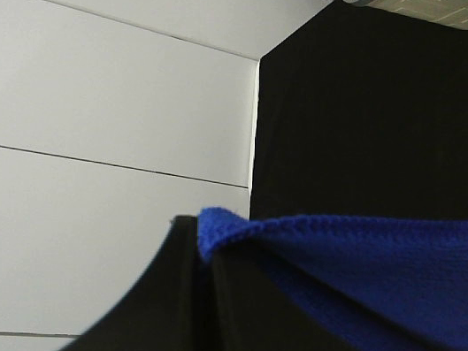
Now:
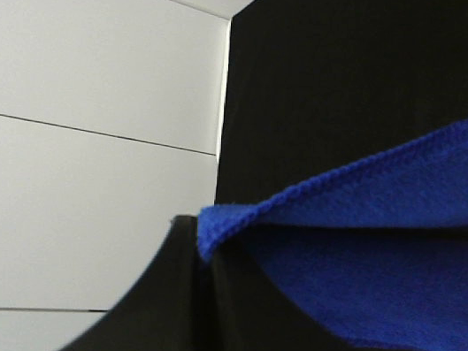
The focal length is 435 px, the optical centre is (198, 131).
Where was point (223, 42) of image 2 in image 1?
[253, 82]
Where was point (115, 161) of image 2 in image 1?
[154, 194]
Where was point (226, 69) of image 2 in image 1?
[257, 107]
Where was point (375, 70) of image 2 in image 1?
[395, 108]
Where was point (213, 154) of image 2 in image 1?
[245, 187]
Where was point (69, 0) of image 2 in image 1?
[113, 48]
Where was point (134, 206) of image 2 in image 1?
hidden
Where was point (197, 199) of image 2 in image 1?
hidden
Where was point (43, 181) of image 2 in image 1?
[89, 213]
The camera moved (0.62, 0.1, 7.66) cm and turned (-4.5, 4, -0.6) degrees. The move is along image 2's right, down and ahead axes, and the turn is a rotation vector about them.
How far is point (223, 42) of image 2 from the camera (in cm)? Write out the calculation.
In image 1: (253, 82)
Lens distortion: small
With the camera's turn undone = (253, 82) rotated by (4.5, -4, 0.6) degrees = (224, 48)
Parallax in y = 48 - 42 = 6 px, too small to triangulate
Depth by eye ≈ 128.5 cm
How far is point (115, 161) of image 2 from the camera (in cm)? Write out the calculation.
In image 1: (154, 194)
Lens distortion: small
With the camera's turn undone = (154, 194) rotated by (4.5, -4, 0.6) degrees = (123, 159)
Parallax in x = 123 - 115 = 8 px, too small to triangulate
Depth by eye ≈ 107.7 cm
